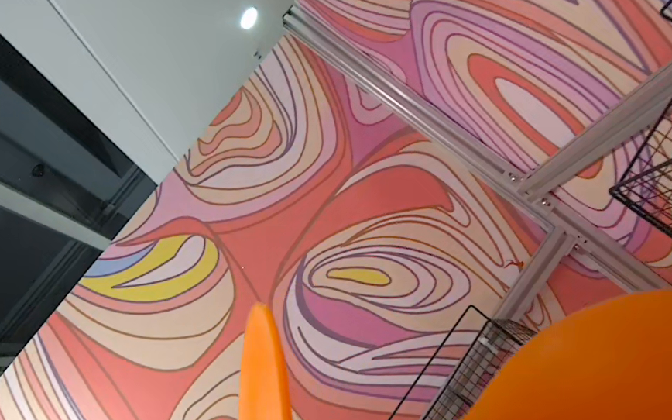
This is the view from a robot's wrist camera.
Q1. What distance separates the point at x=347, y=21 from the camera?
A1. about 863 mm

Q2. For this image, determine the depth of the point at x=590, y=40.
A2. about 591 mm

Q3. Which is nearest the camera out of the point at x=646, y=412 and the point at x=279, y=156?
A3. the point at x=646, y=412

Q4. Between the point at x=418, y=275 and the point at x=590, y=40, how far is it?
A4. about 395 mm

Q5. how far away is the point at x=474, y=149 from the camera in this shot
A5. about 872 mm

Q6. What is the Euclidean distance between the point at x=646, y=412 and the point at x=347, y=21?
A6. about 809 mm

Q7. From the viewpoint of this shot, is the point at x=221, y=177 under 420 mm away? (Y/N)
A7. N

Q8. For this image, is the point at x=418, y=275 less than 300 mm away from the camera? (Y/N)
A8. N

